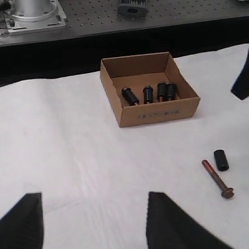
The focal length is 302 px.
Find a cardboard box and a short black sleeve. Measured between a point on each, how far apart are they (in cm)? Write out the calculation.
Cardboard box: pixel (152, 113), depth ≈ 56.3 cm
Short black sleeve: pixel (221, 159), depth ≈ 52.0 cm
Difference in the image plane ≈ 13.6 cm
Depth difference = 56.3 − 52.0 = 4.3 cm
Total distance = √(difference in the image plane² + depth difference²) = √(13.6² + 4.3²) = 14.3 cm
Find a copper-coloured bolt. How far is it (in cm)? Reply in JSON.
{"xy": [217, 177], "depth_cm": 50.2}
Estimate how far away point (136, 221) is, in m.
0.46
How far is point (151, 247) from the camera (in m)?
0.11
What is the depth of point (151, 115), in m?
0.57
